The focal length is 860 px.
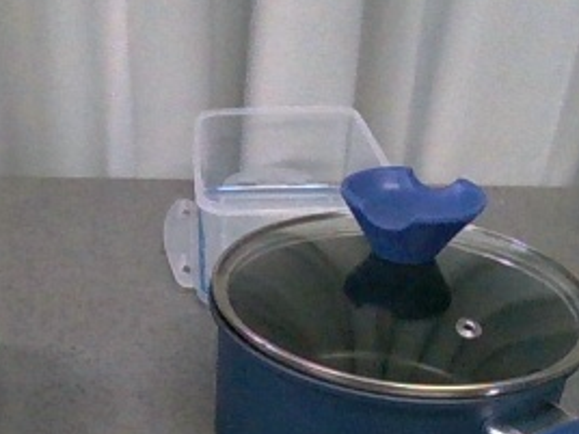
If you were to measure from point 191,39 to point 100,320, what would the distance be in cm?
28.5

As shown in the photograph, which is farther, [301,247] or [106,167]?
[106,167]

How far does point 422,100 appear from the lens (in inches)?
30.74

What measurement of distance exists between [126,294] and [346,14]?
11.78 inches

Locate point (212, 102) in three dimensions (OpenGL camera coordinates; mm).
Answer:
(-67, 96, -754)

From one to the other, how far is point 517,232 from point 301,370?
1.352ft

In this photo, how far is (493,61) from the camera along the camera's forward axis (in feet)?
2.459

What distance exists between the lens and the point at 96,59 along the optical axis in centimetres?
73.4

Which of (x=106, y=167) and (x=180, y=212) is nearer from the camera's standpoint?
(x=180, y=212)

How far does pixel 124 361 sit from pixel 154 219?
21.1cm

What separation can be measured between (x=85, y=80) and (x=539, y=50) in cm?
37.0

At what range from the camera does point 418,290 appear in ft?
1.227

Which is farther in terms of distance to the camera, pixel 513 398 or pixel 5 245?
pixel 5 245

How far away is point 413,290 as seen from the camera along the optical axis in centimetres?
37.2

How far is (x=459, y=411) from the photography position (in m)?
0.318

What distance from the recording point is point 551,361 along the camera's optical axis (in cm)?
33.9

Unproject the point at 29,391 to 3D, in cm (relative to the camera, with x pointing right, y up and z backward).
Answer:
(-13.9, -9.3, -44.2)

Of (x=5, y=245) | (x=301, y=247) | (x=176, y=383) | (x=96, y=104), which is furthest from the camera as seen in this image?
(x=96, y=104)

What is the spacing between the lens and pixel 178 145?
75.2 centimetres

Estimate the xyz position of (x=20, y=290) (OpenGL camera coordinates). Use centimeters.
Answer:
(-17.8, -4.8, -55.5)

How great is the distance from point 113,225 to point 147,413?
0.252 m

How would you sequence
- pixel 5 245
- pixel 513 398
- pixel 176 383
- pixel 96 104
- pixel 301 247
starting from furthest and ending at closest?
1. pixel 96 104
2. pixel 5 245
3. pixel 176 383
4. pixel 301 247
5. pixel 513 398

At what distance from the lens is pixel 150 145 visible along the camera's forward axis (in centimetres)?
74.9
